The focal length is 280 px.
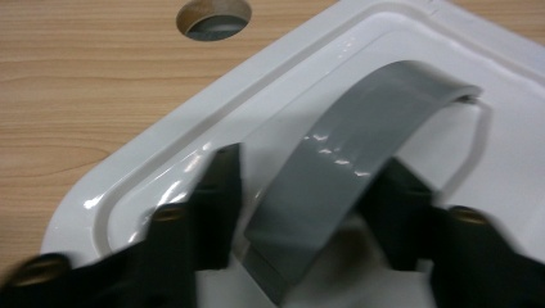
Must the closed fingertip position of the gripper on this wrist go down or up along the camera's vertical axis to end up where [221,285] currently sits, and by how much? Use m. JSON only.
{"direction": "down", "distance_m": 0.041}

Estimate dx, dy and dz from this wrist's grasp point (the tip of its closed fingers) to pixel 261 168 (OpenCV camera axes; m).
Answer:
(-0.014, 0.000, 0.016)

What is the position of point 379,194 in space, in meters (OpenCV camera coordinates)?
(0.031, 0.012, 0.080)

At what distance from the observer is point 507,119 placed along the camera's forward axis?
0.434 feet

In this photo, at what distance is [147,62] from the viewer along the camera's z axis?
0.166 meters

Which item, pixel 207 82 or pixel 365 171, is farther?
pixel 207 82

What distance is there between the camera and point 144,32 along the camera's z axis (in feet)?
0.586

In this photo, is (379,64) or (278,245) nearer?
(278,245)

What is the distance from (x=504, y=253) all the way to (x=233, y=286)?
82 millimetres

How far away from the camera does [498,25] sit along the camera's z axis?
0.543ft

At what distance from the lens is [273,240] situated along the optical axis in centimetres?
8.7

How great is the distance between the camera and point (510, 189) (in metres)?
0.118

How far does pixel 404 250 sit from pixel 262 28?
0.151 meters

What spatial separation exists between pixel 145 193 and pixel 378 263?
0.325ft

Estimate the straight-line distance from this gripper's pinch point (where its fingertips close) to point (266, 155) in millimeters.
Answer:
23

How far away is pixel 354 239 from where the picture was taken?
0.111 metres

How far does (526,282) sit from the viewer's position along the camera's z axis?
0.049 meters

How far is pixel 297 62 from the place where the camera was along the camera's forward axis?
0.154m

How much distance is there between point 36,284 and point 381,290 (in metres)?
0.102

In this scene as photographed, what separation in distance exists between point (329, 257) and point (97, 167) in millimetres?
105

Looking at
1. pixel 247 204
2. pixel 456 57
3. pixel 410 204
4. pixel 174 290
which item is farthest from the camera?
pixel 456 57

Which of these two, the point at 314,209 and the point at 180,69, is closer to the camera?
the point at 314,209

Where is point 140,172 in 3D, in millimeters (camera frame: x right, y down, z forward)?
(-57, 8, 120)

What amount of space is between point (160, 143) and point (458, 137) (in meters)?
0.135

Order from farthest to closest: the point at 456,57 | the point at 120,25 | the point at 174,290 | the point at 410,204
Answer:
the point at 120,25 > the point at 456,57 > the point at 410,204 > the point at 174,290

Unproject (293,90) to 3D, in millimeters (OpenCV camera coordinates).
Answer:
(12, -34, 149)

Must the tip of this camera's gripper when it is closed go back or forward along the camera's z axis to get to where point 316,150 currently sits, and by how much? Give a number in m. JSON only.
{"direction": "back", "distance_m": 0.028}
